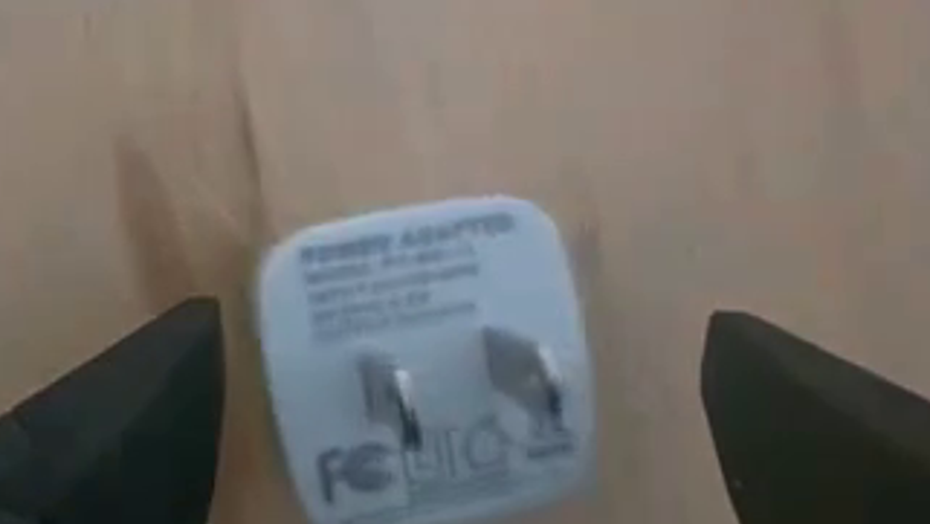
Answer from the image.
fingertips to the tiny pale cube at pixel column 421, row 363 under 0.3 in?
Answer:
no
